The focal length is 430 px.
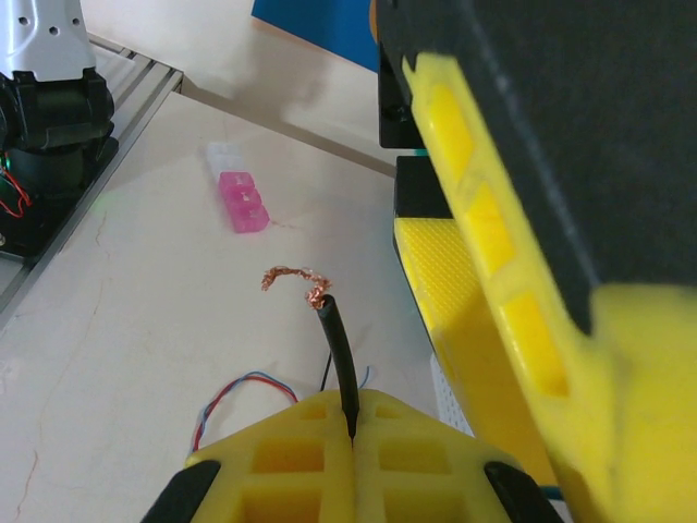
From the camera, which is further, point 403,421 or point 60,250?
point 60,250

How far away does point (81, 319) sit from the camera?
37.6 cm

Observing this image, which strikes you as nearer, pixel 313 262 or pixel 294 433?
pixel 294 433

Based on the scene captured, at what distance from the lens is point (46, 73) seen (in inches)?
12.95

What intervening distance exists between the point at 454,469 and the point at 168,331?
0.387m

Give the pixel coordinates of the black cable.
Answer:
(335, 343)

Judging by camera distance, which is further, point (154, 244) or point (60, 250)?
point (154, 244)

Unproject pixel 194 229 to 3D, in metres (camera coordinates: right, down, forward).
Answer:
(-0.174, -0.037, 0.489)

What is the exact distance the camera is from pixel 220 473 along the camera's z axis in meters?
0.062

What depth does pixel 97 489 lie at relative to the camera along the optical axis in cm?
30.6

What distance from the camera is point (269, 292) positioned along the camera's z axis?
1.569 ft

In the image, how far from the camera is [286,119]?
0.725m

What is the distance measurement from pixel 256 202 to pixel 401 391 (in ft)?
0.918

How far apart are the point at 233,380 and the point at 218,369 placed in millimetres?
18

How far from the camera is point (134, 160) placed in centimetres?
51.7

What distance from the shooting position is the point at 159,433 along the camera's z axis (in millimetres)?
346

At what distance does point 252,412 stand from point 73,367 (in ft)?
0.500

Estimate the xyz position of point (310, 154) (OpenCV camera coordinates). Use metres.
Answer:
(-0.056, -0.169, 0.673)
